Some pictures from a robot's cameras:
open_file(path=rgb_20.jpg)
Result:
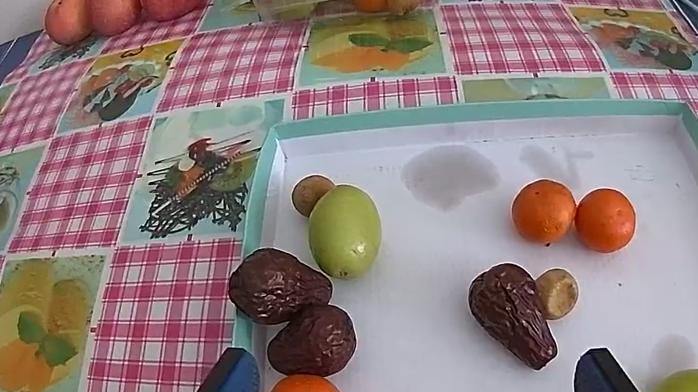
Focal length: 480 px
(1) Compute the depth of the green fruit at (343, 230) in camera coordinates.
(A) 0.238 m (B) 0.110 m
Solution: A
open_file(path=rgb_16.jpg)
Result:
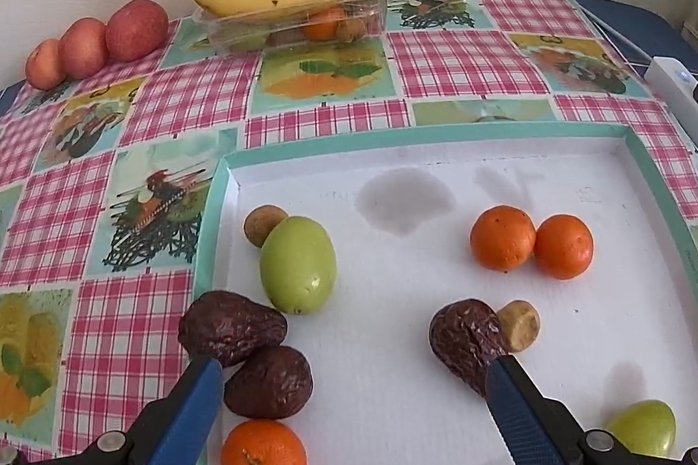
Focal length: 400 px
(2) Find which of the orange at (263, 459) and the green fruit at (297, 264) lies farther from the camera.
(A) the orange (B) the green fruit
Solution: B
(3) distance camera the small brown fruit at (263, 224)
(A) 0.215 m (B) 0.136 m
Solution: A
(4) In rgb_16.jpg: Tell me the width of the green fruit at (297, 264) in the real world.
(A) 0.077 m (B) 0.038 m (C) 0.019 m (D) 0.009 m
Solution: B
